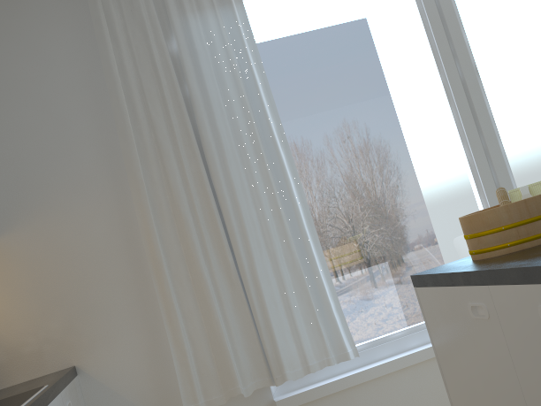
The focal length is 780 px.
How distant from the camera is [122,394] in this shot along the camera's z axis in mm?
3413

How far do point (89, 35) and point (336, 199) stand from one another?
136cm

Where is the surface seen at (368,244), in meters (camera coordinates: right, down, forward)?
(0.47, 0.20, 3.73)

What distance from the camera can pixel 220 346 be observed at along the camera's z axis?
133 inches

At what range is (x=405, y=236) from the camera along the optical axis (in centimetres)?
376

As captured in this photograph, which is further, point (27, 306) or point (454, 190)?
point (454, 190)

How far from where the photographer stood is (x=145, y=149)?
3.48 meters

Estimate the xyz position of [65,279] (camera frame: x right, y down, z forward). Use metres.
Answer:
(-0.87, 0.32, 3.43)

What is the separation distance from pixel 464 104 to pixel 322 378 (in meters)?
1.50

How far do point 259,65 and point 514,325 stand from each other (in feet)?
6.82

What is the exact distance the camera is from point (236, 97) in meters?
3.54

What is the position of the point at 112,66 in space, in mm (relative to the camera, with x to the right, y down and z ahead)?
(-697, -604, 3485)

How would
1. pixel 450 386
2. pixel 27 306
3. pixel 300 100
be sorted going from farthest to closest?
pixel 300 100
pixel 27 306
pixel 450 386

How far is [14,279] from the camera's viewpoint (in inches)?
134

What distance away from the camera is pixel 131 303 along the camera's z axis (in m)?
3.46

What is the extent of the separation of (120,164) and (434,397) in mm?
1770

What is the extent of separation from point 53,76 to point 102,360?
126cm

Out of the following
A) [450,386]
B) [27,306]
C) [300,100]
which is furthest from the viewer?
[300,100]

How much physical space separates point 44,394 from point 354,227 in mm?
1720

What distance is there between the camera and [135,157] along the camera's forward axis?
346 centimetres

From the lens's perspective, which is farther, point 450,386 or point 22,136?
point 22,136

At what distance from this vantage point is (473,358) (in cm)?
224

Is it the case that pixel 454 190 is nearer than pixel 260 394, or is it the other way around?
pixel 260 394
